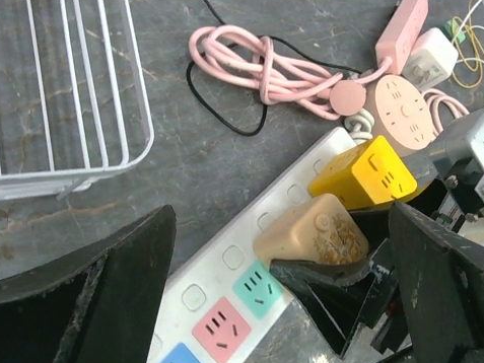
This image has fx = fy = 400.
Getting the round pink socket at <346, 95> to the white power strip at <222, 303> means moving it which way on screen, right or left?
left
Horizontal direction for moving the white power strip at <222, 303> to the beige cube plug at <317, 230>? (left/right)
right
depth relative to the camera, the white power strip at <222, 303> vs the round pink socket at <346, 95>: farther or closer?
closer
Vertically in the image, from the beige cube plug at <317, 230> to the round pink socket at <346, 95>: up or down?
up
Is it left or right that the yellow cube socket adapter at <368, 174> needs to move in order to be horizontally centred in the image?
left
If the gripper were moved 3 cm forward, would its fingertips stop short of the beige cube plug at <317, 230>?
yes
To get the yellow cube socket adapter at <368, 174> onto the round pink socket at <346, 95>, is the required image direction down or up?
up
